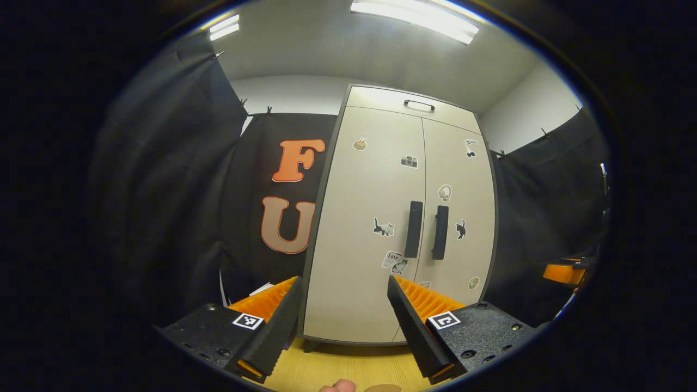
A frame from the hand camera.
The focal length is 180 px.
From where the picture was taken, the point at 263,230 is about 89.2 centimeters away.
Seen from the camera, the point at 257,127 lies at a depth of 99.4 centimeters.
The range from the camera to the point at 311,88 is 149.5 centimeters.
